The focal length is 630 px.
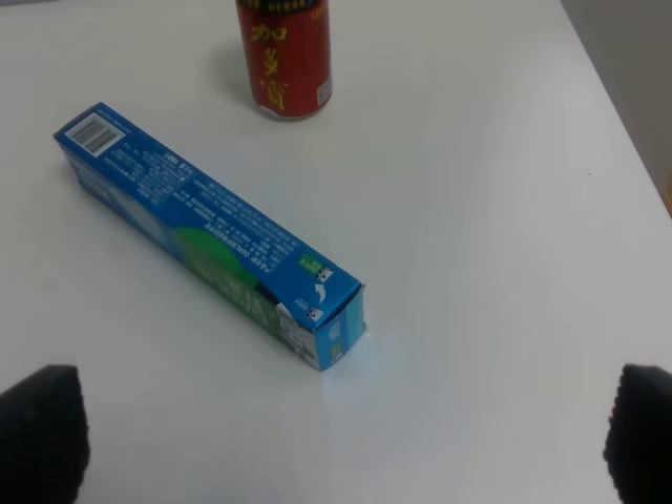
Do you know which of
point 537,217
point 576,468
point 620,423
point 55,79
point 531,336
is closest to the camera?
point 620,423

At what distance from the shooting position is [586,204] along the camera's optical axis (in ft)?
1.487

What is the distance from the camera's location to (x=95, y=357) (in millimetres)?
402

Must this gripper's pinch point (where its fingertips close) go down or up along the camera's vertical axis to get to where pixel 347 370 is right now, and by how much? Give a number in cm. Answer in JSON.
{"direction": "down", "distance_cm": 4.0}

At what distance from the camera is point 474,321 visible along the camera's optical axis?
1.327ft

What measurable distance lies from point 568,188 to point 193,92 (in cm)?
31.2

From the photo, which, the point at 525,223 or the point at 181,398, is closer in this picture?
the point at 181,398

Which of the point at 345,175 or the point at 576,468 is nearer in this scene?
the point at 576,468

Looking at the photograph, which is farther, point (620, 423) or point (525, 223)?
point (525, 223)

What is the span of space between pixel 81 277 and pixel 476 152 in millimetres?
302

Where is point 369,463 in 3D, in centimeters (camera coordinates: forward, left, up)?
(35.7, -2.0, -11.7)

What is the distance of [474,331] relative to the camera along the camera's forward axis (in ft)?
1.315

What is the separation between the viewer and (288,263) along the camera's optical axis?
1.213 feet

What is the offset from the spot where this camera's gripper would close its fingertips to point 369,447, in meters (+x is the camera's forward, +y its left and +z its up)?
(0.242, -0.015, -0.079)

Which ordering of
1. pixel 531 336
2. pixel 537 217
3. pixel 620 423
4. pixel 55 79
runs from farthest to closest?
pixel 55 79, pixel 537 217, pixel 531 336, pixel 620 423

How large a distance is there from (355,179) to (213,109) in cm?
14.1

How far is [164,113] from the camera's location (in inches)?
20.69

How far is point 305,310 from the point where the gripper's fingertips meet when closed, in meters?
0.233

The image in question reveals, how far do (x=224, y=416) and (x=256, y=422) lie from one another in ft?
0.066

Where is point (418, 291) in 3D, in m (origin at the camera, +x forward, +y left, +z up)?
(0.419, -0.056, -0.024)

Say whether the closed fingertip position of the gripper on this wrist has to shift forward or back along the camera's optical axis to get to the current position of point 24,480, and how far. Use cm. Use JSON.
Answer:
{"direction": "back", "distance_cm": 2.2}

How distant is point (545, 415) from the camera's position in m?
0.368

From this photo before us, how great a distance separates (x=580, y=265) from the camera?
1.395ft

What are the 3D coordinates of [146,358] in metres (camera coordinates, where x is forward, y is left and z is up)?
(0.400, 0.118, -0.065)

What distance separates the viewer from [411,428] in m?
0.367

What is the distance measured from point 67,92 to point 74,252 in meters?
0.172

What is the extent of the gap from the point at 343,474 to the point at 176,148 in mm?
285
